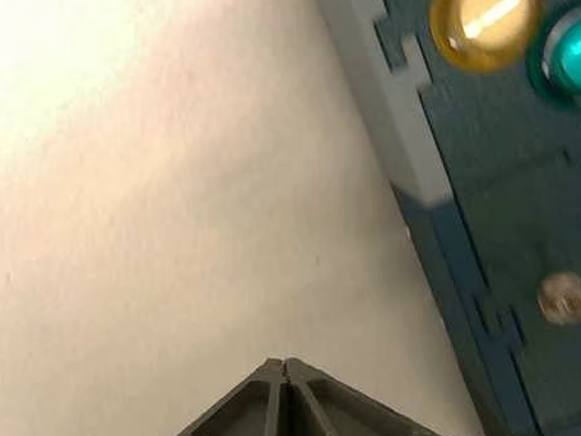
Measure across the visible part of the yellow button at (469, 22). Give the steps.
Real size ≈ 3.2 cm
Endpoints: (431, 22), (537, 22)
Apparent size = 537 − 431 = 106 px
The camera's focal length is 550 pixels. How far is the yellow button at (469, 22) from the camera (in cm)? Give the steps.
Distance from the camera = focal length × real size / apparent size = 550 × 3.2 / 106 = 16.6 cm
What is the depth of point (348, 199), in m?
0.279
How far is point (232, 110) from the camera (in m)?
0.269
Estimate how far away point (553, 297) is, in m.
0.192
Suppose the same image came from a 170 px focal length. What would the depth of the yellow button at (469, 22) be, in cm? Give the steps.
Distance from the camera = focal length × real size / apparent size = 170 × 3.2 / 106 = 5.1 cm
